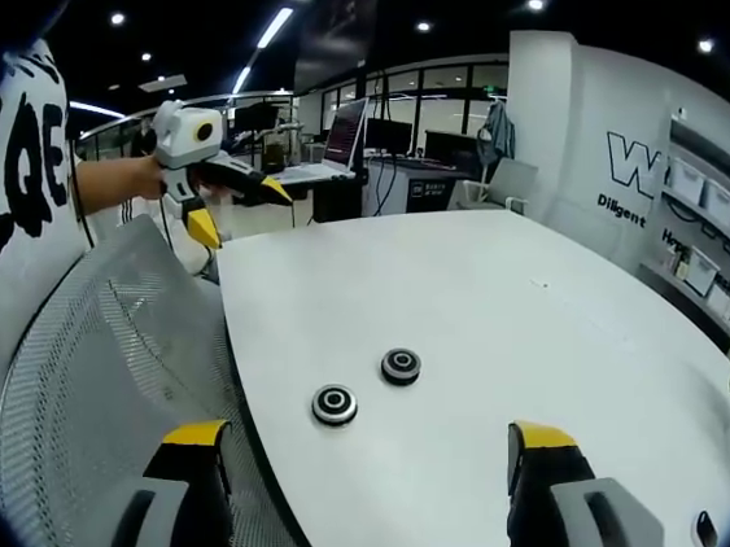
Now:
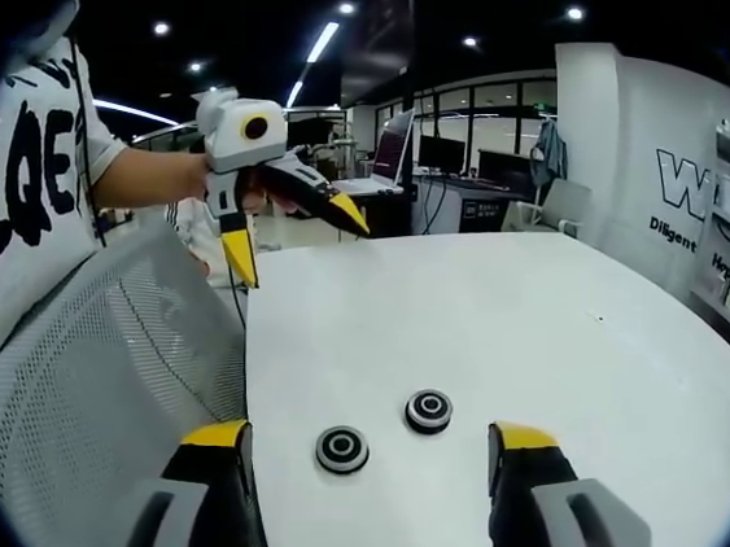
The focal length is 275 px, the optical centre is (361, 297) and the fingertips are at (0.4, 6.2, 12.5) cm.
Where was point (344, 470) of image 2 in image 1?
[338, 421]
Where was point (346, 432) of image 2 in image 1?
[337, 389]
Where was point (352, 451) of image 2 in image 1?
[343, 404]
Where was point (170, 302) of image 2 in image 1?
[160, 293]
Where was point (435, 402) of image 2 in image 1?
[405, 358]
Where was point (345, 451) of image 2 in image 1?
[338, 404]
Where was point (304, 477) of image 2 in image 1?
[305, 430]
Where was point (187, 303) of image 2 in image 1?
[173, 296]
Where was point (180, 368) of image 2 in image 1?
[170, 361]
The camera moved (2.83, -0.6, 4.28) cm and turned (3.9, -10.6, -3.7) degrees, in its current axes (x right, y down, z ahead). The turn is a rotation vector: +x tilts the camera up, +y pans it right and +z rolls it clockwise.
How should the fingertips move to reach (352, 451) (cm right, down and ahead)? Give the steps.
Same point in image 1: (343, 404)
Lens distortion: noticeable, but triangulation still works here
Without the rotation = (343, 404) rotated by (-3.9, 10.6, 3.7) degrees = (387, 427)
Parallax in x = 387 − 352 = 35 px
Pixels from centre = 387 − 361 = 26 px
Depth = (focal length × move right − pixels from centre × move ahead) / parallax = (275 × 2.83 − 26 × 4.28) / 35 = (778.25 − 111.28) / 35 = 666.97 / 35 = 19.1 cm
Right of the camera ≈ -0.7 cm
Down from the camera ≈ 12.1 cm
Offset = (right, down, depth) − fingertips = (-0.7, 12.1, 19.1) − (0.4, 6.2, 12.5) = (-1.1, 5.9, 6.6) cm
Would closing now pinch that exact spot? no
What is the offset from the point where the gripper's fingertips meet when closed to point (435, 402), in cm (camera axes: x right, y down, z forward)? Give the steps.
Same point in image 1: (405, 358)
Lens distortion: too large to triangulate
Depth ≈ 23.4 cm
Right of the camera ≈ 6.8 cm
Down from the camera ≈ 9.6 cm
Offset = (right, down, depth) − fingertips = (6.8, 9.6, 23.4) − (0.4, 6.2, 12.5) = (6.4, 3.4, 10.9) cm
Would closing now pinch that exact spot? no
